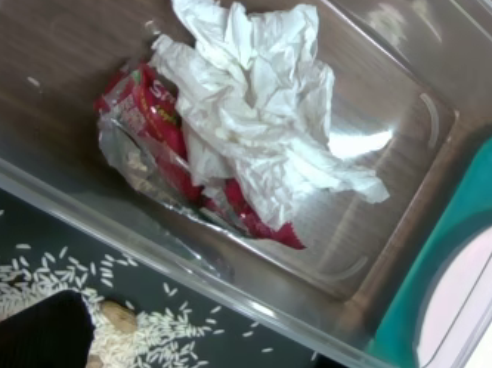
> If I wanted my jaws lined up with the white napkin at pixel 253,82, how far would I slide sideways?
3.6 cm to the left.
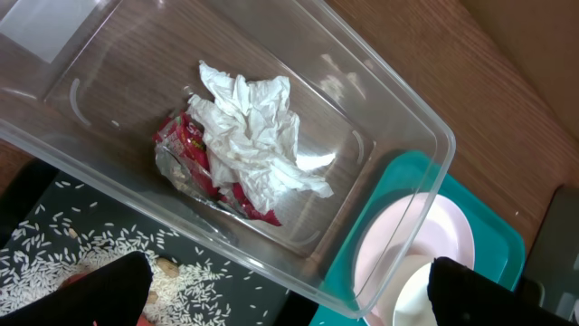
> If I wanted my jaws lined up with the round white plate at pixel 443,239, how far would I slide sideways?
20.8 cm to the right.
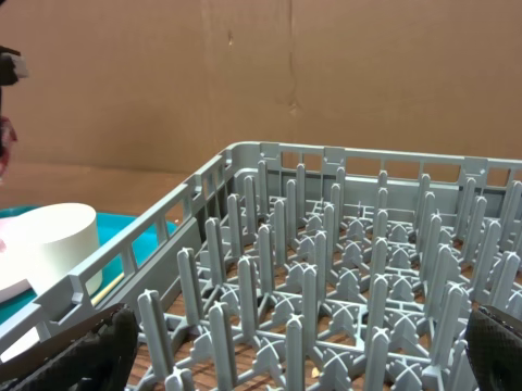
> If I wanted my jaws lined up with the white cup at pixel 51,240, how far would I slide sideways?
21.9 cm to the left.
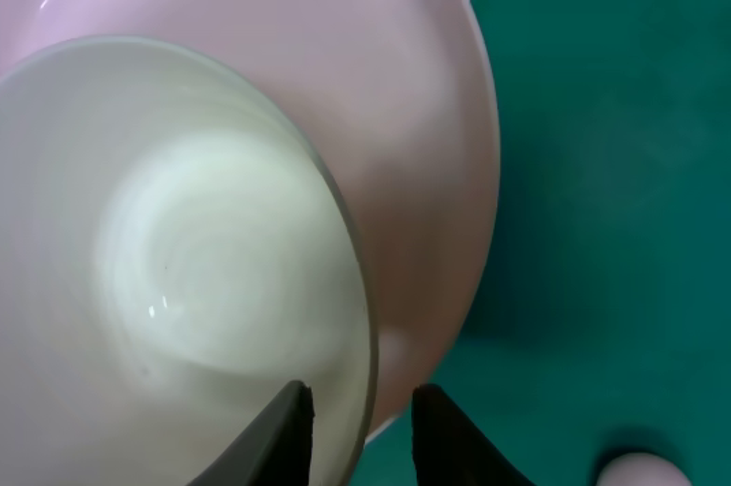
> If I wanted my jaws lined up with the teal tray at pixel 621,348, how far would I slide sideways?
6.8 cm to the right.
